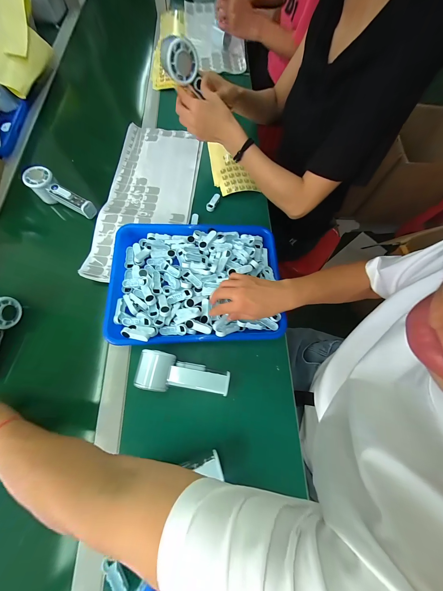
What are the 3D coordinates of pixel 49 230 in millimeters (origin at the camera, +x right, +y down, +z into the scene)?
(-529, -201, 650)

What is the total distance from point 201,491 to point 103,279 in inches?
15.53

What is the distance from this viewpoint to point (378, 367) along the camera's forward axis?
24.3cm

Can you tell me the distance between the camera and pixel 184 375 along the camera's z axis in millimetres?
354

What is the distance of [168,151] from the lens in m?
0.56

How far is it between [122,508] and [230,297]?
0.877 feet

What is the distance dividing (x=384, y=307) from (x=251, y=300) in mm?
183

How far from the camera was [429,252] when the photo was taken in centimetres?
27.8

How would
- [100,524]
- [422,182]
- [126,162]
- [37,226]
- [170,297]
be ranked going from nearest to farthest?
1. [100,524]
2. [170,297]
3. [126,162]
4. [37,226]
5. [422,182]

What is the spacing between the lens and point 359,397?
0.24 meters

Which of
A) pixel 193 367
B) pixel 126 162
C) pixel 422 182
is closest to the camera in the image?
pixel 193 367

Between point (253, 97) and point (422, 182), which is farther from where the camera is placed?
point (422, 182)

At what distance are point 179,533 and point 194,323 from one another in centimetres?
27.2

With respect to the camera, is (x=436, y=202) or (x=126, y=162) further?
(x=436, y=202)

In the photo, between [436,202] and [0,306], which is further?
[436,202]

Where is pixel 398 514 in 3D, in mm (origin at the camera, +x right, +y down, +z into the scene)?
(102, 126, 122)

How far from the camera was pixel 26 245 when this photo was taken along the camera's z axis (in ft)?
2.12

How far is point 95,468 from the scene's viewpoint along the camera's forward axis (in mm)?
207

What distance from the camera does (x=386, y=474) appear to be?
14.1 cm

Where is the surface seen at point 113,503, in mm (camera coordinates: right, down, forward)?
(-93, 178, 181)

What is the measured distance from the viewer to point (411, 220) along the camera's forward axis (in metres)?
1.31

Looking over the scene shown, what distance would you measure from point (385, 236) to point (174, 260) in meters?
1.58

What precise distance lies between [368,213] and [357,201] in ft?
0.53
